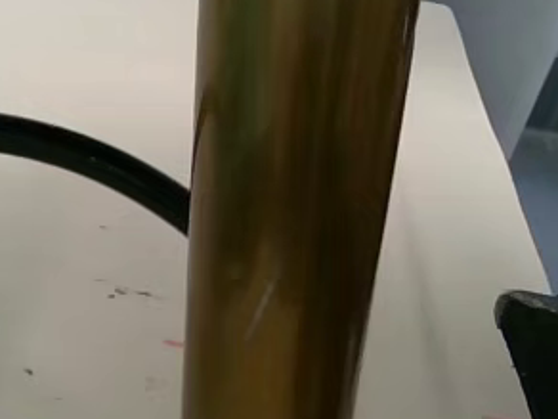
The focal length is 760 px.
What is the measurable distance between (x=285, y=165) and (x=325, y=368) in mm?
27

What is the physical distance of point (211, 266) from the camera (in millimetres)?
88

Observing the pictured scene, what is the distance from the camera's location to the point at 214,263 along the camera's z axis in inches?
3.44

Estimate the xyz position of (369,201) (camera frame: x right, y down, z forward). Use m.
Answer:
(0.010, -0.001, 0.085)

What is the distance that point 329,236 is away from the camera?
3.32 inches

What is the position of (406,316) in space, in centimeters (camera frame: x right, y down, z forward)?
(4.4, 3.8, 27.0)

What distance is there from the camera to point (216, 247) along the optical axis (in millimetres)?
87

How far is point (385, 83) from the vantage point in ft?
0.27

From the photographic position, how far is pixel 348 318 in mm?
91

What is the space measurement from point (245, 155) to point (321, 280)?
17 millimetres

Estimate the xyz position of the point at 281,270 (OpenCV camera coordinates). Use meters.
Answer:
(0.000, 0.007, 0.085)

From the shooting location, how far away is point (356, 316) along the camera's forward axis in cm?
9.2

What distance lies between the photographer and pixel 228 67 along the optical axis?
8.0 cm

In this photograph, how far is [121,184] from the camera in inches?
5.73

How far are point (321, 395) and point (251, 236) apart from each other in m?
0.02
